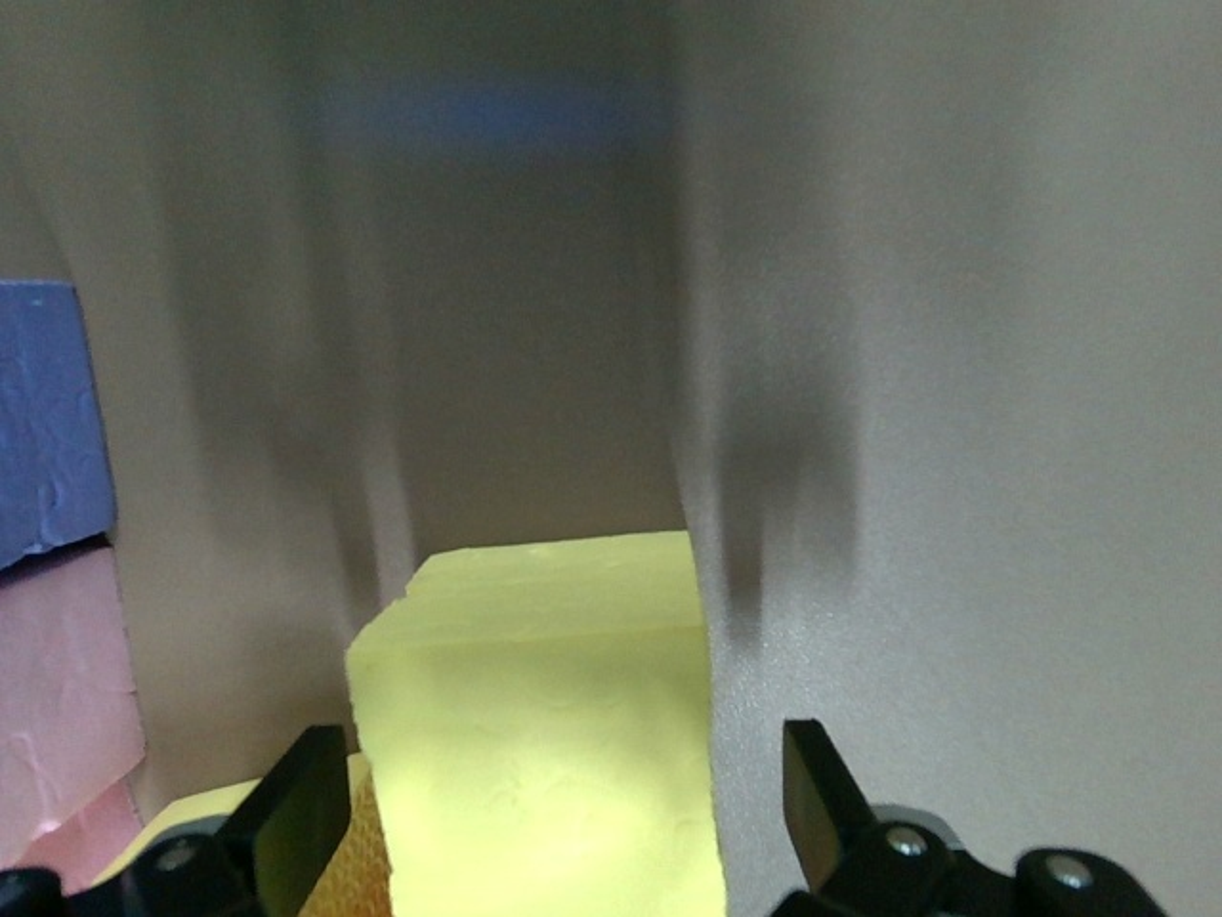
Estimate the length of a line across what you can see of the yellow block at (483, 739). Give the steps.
True span ≈ 5.8 cm
Edges: (361, 748), (708, 723)
Span in pixels = √((708 − 361)² + (748 − 723)²) = 348 px
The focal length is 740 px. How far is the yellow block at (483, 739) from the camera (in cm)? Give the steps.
Depth = focal length × true span / span in pixels = 740 × 5.8 / 348 = 12.3 cm
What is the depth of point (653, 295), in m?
0.170
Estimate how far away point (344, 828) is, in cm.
14.6
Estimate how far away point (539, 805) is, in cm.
12.2
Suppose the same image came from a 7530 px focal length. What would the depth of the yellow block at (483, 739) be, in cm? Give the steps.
Depth = focal length × true span / span in pixels = 7530 × 5.8 / 348 = 125.5 cm
